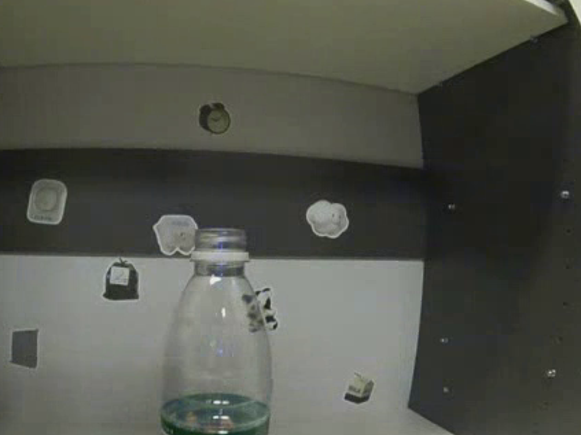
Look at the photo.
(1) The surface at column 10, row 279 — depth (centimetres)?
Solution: 36 centimetres.
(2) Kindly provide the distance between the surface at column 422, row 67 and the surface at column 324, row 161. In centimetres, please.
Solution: 17 centimetres.
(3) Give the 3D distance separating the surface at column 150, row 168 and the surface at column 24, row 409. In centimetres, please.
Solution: 32 centimetres.
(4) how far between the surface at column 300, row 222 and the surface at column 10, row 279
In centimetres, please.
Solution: 31 centimetres.
